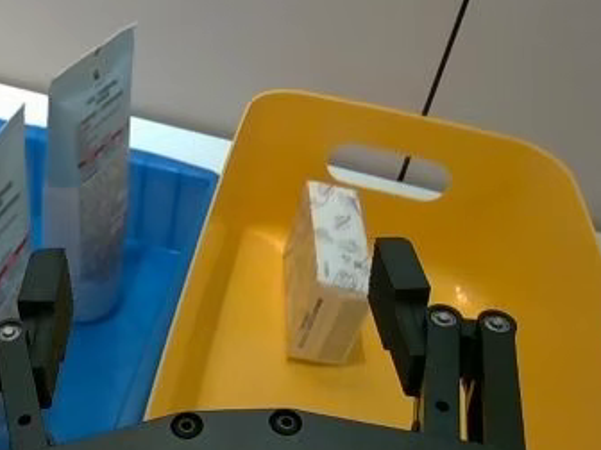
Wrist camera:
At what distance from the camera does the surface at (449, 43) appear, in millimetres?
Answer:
I'd estimate 542 millimeters.
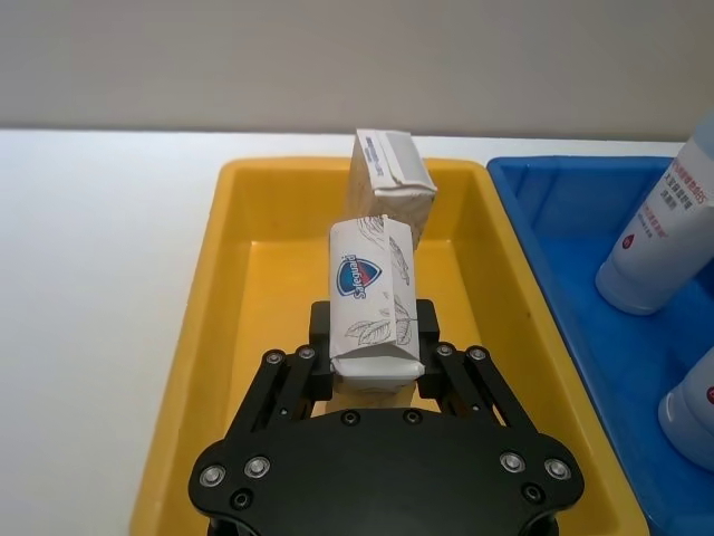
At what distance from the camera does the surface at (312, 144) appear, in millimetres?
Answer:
I'd estimate 429 millimeters.
